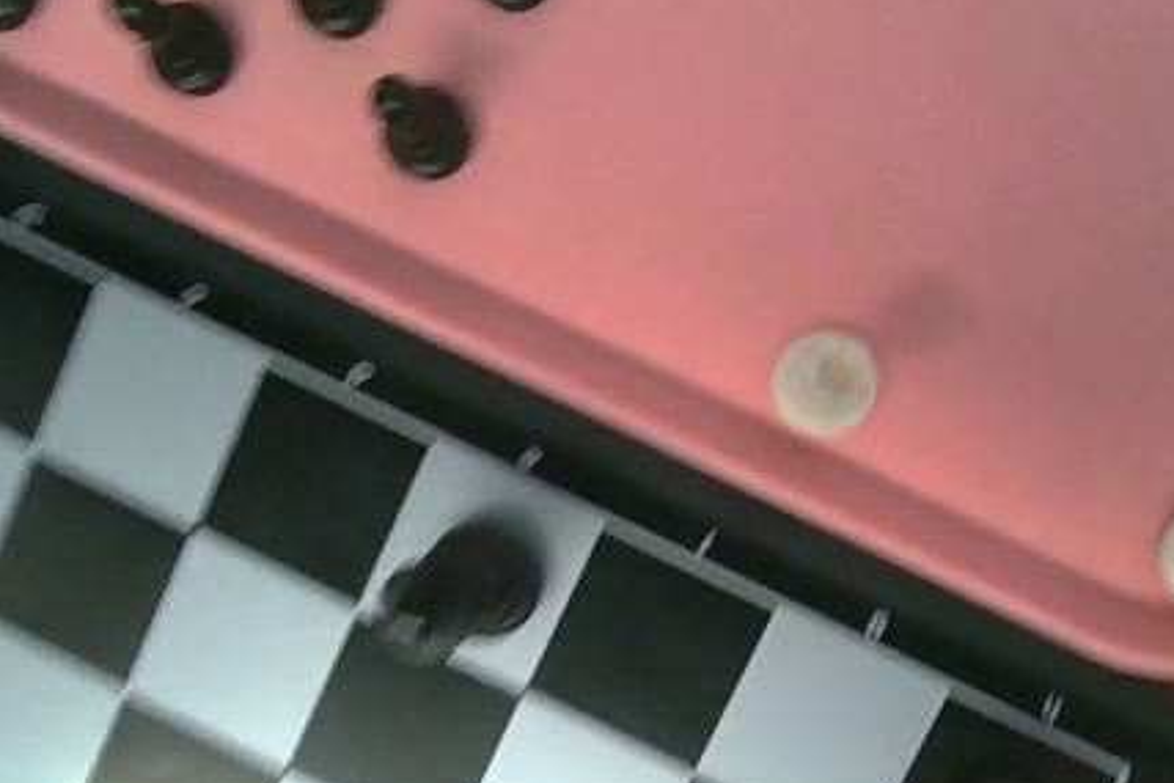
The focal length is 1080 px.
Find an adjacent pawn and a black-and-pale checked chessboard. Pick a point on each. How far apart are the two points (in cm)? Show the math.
Adjacent pawn: at (182, 34), depth ≈ 17.9 cm
Black-and-pale checked chessboard: at (103, 743), depth ≈ 18.7 cm
Difference in the image plane ≈ 12.1 cm
Depth difference = 18.7 - 17.9 = 0.8 cm
Distance = √(difference in the image plane² + depth difference²) = √(12.1² + 0.8²) = 12.1 cm
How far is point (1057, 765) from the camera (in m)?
0.177
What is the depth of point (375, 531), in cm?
18.0
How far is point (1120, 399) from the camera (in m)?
0.184
